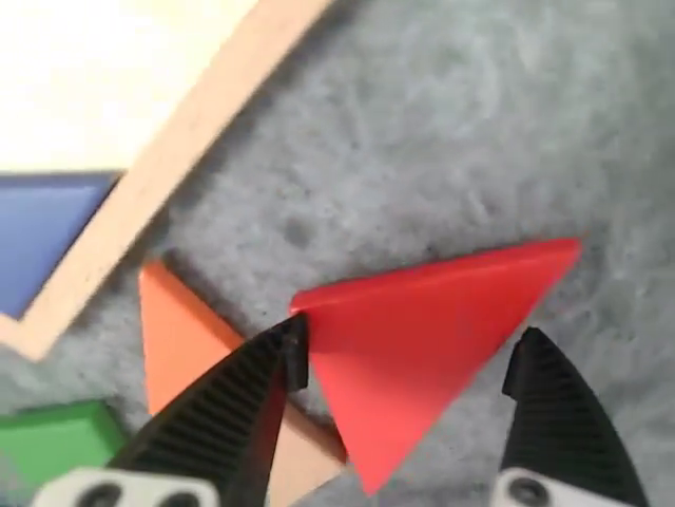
Of the tray at (195, 137) and the spot at (384, 440), which has the smaller depth?
The tray at (195, 137).
What's the camera's distance to the spot at (534, 158)?
99 millimeters.
The spot at (440, 153) is how far from the camera?
100 millimeters.
Give me the range from the camera to the spot at (421, 105).
95 millimeters.
Distance of the spot at (278, 254) from the lens?
113 millimeters.
What is the true 3D distance from the spot at (534, 158) to the tray at (195, 137)?
70 millimeters.
Tell me the distance between the camera and the spot at (326, 74).
94 millimeters.
